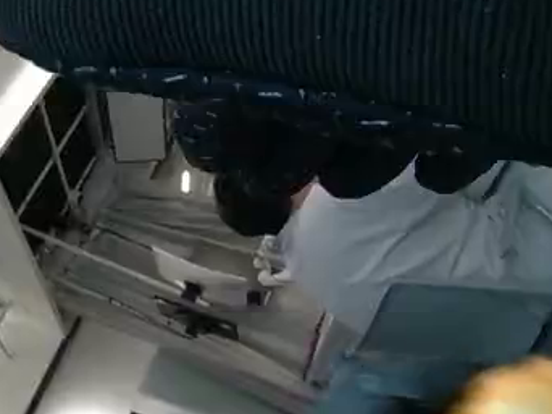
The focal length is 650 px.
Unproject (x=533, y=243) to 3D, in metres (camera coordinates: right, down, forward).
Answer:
(0.533, 0.076, 1.341)

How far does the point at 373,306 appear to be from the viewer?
1352 mm

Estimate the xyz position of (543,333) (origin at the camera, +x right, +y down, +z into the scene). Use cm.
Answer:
(57.4, 27.3, 137.4)

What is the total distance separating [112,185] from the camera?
5.09 meters

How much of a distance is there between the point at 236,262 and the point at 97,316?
1096 mm

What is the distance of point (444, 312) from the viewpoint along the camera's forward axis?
4.404 ft

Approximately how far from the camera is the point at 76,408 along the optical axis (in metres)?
4.14

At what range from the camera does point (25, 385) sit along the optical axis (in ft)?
13.58

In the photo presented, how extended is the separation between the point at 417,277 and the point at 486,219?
215 mm

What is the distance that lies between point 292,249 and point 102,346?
10.679ft

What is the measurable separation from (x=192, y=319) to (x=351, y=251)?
2.77m

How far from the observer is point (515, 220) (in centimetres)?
136.1

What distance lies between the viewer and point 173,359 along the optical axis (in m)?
4.36

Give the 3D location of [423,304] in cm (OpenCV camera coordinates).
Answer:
(30.5, 20.3, 132.8)

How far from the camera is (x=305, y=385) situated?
416.4cm

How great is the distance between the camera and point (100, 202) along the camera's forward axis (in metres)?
4.99

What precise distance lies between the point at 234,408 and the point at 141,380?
2.142 ft

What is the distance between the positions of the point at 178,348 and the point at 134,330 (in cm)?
33.9
